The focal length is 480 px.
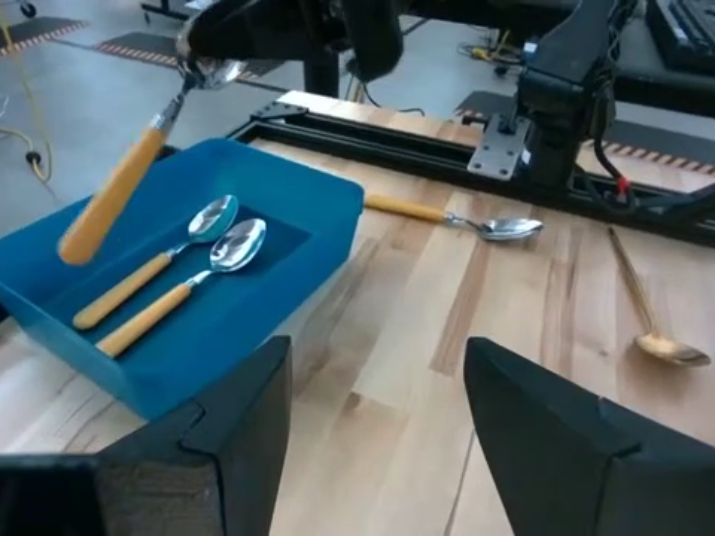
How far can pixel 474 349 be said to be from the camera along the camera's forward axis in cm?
10.3

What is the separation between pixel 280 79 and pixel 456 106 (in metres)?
1.18

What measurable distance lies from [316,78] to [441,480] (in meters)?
1.76

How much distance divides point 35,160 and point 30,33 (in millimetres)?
2279

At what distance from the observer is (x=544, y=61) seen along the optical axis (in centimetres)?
46.6

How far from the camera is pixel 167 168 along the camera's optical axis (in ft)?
1.47

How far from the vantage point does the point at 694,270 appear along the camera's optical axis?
0.48m

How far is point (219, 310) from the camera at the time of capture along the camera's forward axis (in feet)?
1.27

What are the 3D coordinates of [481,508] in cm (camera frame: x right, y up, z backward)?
(7.2, -14.0, -28.1)

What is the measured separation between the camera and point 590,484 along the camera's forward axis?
0.06 m

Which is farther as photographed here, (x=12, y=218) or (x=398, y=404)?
(x=12, y=218)

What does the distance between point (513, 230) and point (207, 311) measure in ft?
0.99

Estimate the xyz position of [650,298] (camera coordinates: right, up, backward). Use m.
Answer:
(0.261, -0.027, -0.439)

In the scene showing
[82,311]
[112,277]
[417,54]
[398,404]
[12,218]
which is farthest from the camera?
[417,54]

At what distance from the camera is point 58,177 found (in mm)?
2143

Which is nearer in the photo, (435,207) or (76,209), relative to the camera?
(76,209)

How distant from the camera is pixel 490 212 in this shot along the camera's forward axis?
0.53 metres

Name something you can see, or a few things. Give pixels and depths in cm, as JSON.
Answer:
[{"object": "blue tray", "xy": [154, 371], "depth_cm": 26.1}, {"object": "orange-handled spoon", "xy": [118, 188], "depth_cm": 28.0}]
